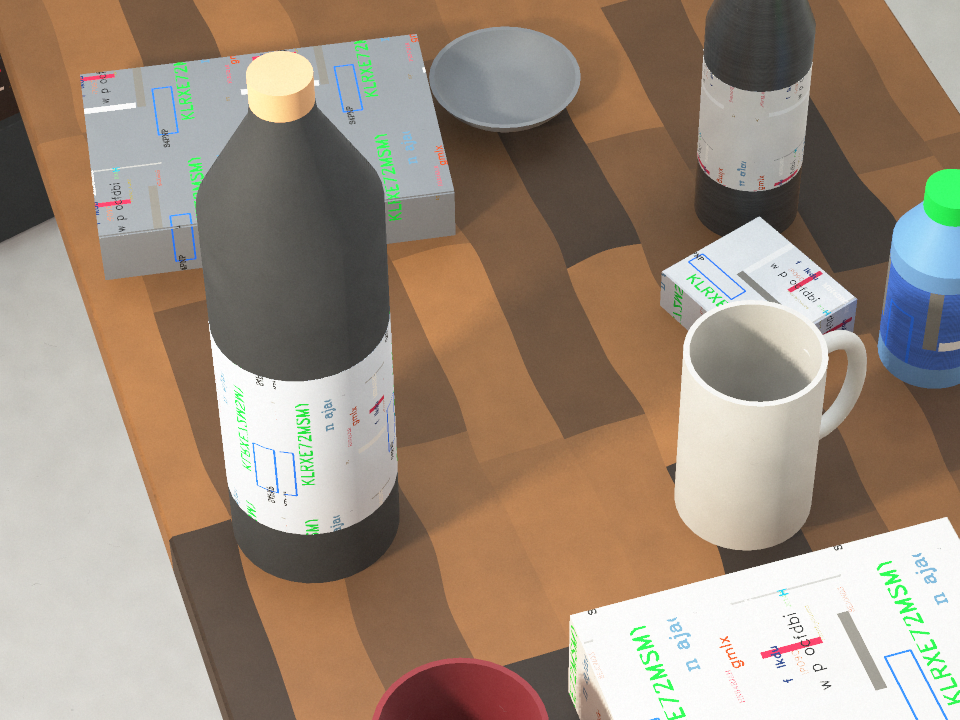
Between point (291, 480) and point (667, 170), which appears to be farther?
point (667, 170)

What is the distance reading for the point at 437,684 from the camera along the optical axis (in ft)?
4.409

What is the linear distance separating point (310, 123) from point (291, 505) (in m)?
0.230

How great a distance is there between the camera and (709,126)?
1591 mm

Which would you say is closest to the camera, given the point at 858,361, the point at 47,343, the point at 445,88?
the point at 858,361

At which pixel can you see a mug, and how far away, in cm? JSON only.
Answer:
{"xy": [756, 444], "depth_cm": 142.3}

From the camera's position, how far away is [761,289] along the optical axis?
1.572 m

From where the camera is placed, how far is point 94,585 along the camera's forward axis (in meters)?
2.494

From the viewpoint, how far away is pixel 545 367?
157.3cm

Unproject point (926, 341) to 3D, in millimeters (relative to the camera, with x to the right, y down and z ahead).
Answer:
(239, -10, 1534)

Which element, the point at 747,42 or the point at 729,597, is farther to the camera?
the point at 747,42

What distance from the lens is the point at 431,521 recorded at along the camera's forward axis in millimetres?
1500

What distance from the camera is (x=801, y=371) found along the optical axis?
1.465 metres

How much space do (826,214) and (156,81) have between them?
0.400m

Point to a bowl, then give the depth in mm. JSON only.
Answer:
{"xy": [504, 78], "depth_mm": 1728}

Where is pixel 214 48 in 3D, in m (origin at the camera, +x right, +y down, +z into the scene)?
(-0.163, -0.191, 1.755)

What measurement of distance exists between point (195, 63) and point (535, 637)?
0.446 metres

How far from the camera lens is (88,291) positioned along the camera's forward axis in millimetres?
1617

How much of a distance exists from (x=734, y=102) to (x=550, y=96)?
18.1 cm
